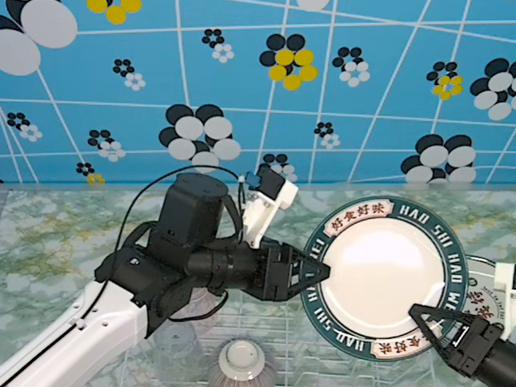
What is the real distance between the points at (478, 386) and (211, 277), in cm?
54.6
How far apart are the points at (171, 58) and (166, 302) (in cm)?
60.7
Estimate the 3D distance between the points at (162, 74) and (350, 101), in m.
0.355
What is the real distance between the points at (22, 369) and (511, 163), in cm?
107.4
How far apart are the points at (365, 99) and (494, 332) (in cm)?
60.2
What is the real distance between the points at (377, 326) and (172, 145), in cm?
62.8
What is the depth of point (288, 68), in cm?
106.5
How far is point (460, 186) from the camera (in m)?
1.258
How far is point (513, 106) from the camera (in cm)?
111.3
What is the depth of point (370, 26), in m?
0.996
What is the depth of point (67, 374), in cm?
49.5
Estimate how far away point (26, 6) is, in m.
0.967
